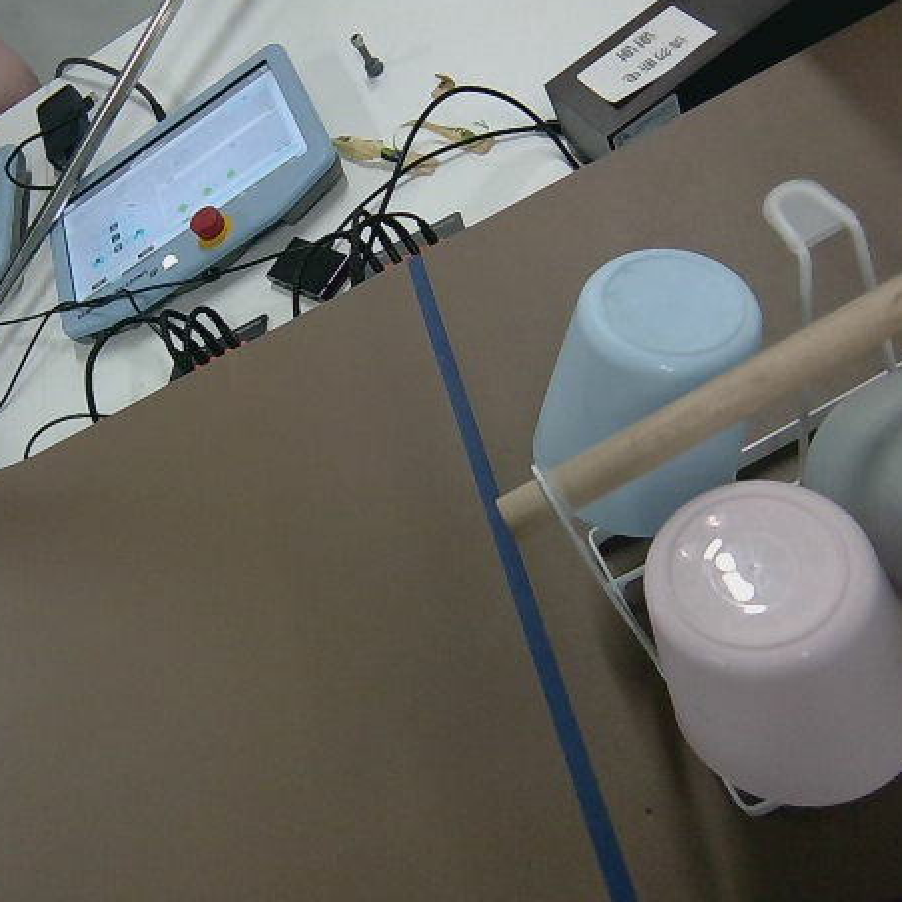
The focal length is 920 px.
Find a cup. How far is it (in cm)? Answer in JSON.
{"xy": [787, 651], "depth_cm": 22.2}
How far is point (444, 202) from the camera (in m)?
0.736
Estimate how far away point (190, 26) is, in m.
1.065
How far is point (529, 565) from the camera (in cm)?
44.2
